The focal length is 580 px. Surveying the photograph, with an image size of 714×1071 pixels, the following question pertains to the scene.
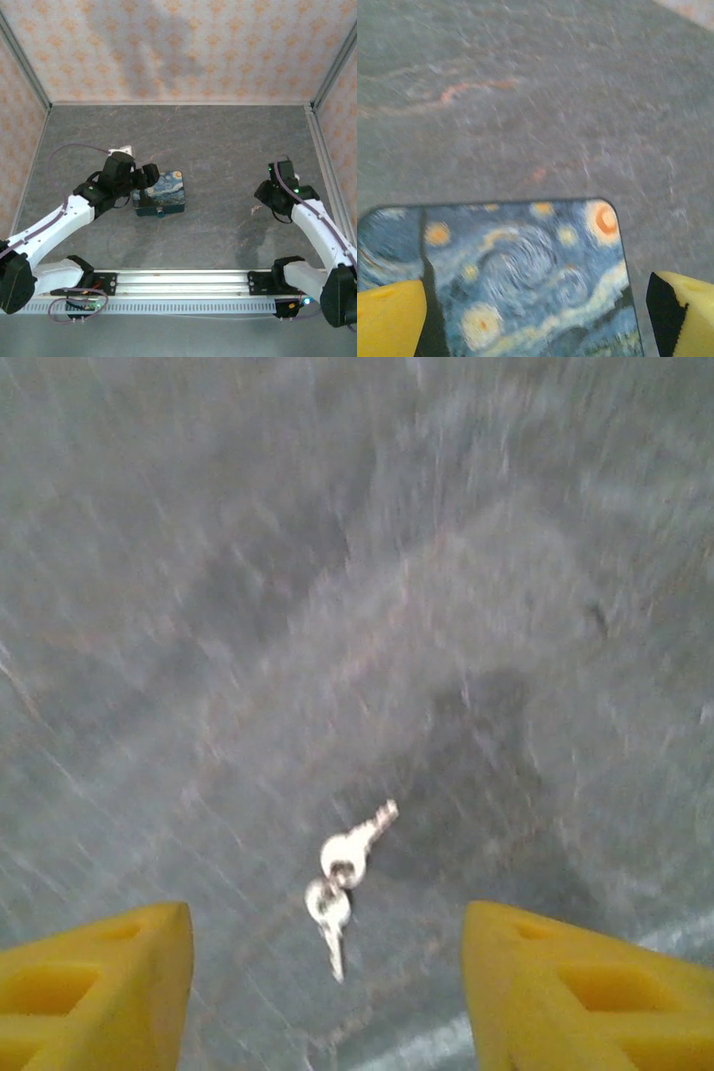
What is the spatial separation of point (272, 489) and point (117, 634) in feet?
0.235

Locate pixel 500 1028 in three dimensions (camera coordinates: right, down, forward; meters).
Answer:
(0.018, 0.040, 0.075)

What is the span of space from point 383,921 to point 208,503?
0.473 ft

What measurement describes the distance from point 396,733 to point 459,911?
56 mm

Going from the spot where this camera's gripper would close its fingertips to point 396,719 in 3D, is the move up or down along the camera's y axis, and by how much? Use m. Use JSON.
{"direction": "up", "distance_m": 0.033}

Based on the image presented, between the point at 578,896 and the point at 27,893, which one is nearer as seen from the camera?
the point at 578,896

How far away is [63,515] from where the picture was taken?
19.8 cm

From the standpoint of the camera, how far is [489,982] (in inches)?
3.15

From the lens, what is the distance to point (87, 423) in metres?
0.196

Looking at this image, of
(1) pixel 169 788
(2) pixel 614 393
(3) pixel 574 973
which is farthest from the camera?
(1) pixel 169 788

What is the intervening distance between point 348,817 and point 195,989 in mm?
80

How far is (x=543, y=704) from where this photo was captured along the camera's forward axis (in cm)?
16.8

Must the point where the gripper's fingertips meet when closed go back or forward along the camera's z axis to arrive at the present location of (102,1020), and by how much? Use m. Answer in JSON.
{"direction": "back", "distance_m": 0.034}

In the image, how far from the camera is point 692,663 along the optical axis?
0.161 meters

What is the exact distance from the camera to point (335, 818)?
0.593 ft

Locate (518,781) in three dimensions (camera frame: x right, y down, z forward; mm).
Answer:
(46, 19, 170)

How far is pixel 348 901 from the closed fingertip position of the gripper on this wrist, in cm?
9.0

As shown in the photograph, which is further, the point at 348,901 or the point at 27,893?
the point at 27,893

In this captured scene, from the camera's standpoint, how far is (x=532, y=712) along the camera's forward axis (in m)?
0.169

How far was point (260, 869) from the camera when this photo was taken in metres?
0.186

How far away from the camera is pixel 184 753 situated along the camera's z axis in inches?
7.50

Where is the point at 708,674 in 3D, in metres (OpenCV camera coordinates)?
(0.094, -0.011, 0.160)

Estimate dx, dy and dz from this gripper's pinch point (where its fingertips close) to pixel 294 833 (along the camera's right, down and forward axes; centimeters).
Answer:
(-1.5, 0.3, 9.0)

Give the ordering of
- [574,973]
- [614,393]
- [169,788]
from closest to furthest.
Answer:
[574,973], [614,393], [169,788]

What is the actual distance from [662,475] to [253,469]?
11.9cm

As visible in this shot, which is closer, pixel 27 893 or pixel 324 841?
pixel 324 841

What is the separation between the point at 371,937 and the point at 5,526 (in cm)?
19.2
